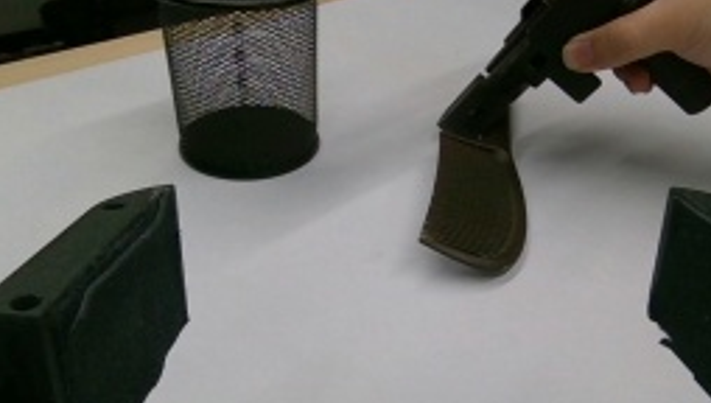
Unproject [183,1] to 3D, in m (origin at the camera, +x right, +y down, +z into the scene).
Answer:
(-0.080, -0.093, 0.288)

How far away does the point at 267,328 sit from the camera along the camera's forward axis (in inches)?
9.90

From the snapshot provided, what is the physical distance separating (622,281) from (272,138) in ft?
0.636

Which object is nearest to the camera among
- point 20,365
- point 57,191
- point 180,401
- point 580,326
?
point 20,365

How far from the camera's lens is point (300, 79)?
0.330 meters

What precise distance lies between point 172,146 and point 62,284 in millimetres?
313

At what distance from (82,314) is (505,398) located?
0.187m

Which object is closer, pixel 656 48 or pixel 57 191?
pixel 656 48

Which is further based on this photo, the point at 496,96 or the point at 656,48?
the point at 496,96

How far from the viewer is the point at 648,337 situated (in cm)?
25.2

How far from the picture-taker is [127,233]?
86mm

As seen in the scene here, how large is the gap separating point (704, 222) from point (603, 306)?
0.637 feet

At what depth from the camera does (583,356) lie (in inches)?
9.58

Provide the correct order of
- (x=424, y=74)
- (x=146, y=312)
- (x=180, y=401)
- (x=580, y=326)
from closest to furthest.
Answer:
(x=146, y=312), (x=180, y=401), (x=580, y=326), (x=424, y=74)

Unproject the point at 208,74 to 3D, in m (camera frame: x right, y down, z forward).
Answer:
(-0.073, -0.064, 0.310)

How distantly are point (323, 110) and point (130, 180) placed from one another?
139 mm

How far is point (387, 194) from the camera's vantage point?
0.336 metres

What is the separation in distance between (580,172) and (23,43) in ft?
5.418

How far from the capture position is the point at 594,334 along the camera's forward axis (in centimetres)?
25.3

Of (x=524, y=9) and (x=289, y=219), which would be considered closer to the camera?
(x=289, y=219)

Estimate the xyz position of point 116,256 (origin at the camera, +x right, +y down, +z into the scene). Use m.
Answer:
(-0.032, 0.007, 0.082)

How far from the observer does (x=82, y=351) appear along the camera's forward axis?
7.3cm

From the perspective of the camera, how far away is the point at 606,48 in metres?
0.295
